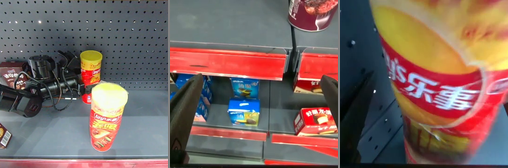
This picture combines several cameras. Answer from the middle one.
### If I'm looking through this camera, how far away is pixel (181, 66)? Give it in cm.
23.5 cm.

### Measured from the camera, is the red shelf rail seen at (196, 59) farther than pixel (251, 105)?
No.

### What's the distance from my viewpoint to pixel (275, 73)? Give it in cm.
23.1 cm.

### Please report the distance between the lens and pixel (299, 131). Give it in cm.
51.5 cm.

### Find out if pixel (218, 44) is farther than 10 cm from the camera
Yes.

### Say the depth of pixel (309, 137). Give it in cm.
55.1 cm.

